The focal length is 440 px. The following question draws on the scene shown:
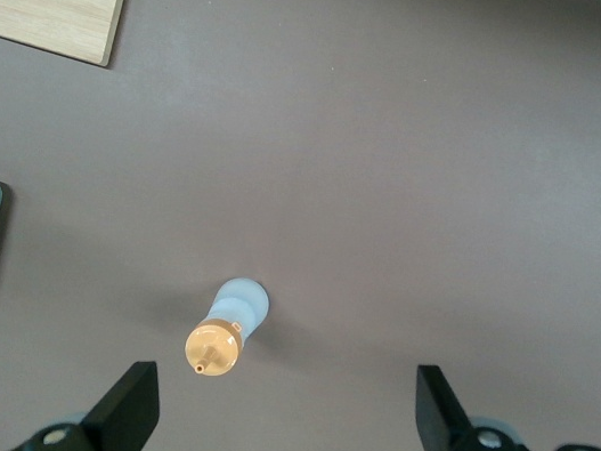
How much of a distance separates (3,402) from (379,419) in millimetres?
525

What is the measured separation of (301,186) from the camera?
574 mm

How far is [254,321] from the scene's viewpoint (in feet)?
1.731

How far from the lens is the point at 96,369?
2.050ft

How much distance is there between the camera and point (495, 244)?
0.568 m

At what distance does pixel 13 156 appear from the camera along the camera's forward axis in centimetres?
59.3

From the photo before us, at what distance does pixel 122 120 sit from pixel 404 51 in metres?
0.372

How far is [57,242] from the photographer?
23.79 inches

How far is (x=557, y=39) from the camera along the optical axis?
1.740 ft

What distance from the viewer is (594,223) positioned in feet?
1.826

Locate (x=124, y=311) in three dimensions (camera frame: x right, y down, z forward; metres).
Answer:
(-0.238, 0.116, 0.611)

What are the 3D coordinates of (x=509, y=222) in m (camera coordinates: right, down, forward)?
(0.273, -0.005, 0.563)

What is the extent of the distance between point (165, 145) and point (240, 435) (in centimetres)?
41.0

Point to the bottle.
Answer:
[225,330]

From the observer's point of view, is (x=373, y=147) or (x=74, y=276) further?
(x=74, y=276)

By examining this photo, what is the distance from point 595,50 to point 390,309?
1.382 feet
